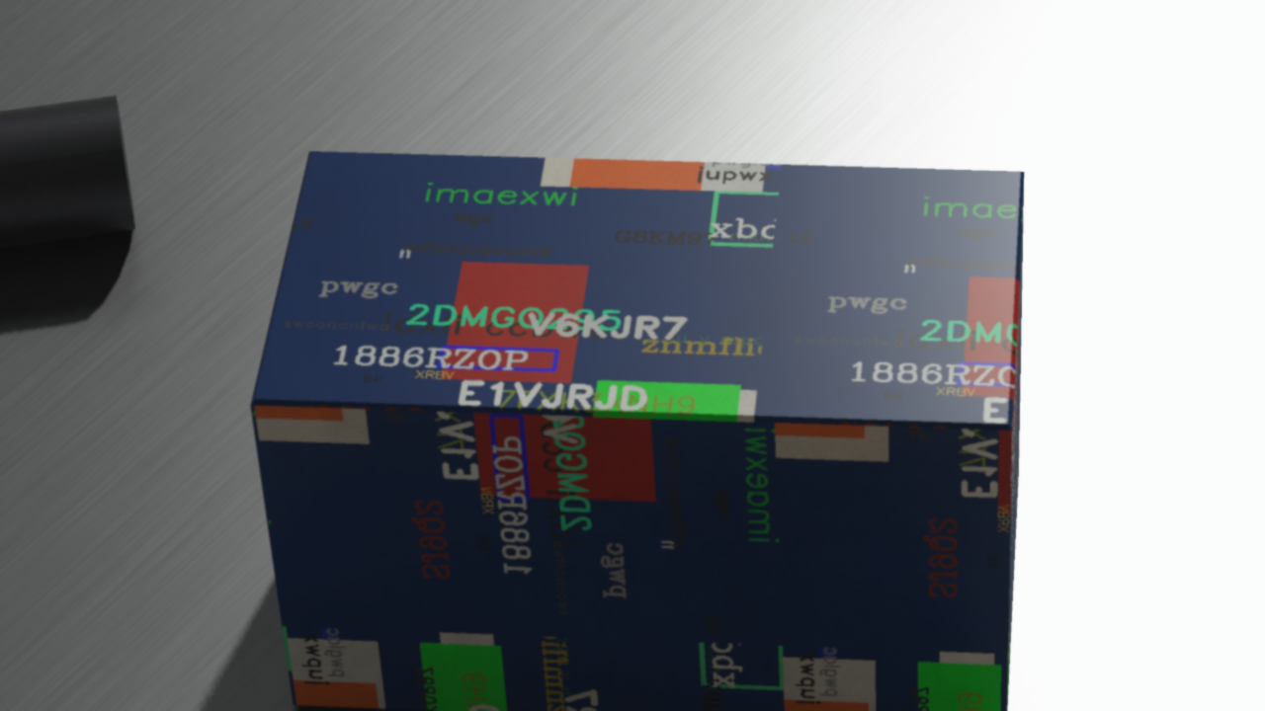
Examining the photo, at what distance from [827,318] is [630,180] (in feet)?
0.166

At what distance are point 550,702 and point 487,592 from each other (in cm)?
2.9

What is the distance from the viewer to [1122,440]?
839mm

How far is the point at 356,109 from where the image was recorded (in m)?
0.921

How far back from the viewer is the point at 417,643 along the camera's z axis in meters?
0.783

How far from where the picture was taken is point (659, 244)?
0.772 metres

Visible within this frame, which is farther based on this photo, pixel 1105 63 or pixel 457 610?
pixel 1105 63

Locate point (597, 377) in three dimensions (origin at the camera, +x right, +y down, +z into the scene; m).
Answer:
(-0.006, 0.004, 0.748)

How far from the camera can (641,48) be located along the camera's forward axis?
0.931 meters

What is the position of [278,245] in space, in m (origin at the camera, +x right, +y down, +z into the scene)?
(-0.071, -0.022, 0.891)

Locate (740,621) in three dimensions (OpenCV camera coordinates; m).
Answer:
(0.019, 0.046, 0.772)

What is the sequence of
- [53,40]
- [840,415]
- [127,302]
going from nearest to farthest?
[840,415] < [127,302] < [53,40]

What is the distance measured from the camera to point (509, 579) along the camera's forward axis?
77.0cm

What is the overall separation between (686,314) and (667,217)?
25mm

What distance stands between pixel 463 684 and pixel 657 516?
0.057 m

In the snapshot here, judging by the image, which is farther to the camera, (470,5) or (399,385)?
(470,5)

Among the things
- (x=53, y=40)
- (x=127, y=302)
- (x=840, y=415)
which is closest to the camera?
(x=840, y=415)

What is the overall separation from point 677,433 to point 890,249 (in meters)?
0.055

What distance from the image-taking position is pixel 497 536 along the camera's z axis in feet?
2.504

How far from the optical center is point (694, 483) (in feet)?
2.461

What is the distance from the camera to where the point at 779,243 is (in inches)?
30.33

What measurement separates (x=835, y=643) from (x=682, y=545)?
3.4 cm
